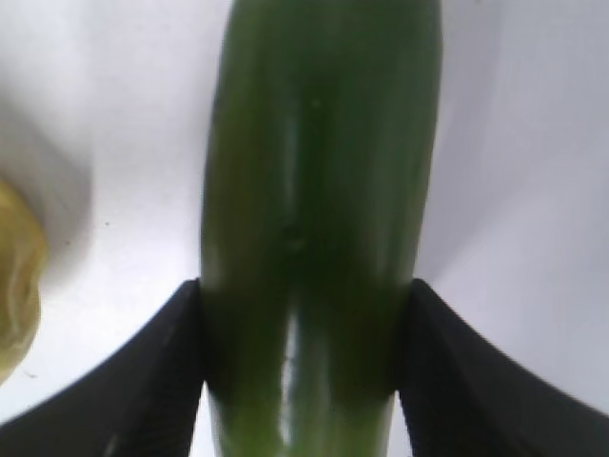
**Question:** i need the depth for the cucumber located at (319,219)
Measure in cm. Digits only.
**Answer:** 8.8

**Question:** what is distance between point (22,206) and point (70,145)
Measure in cm. Digits only.
**Answer:** 2.1

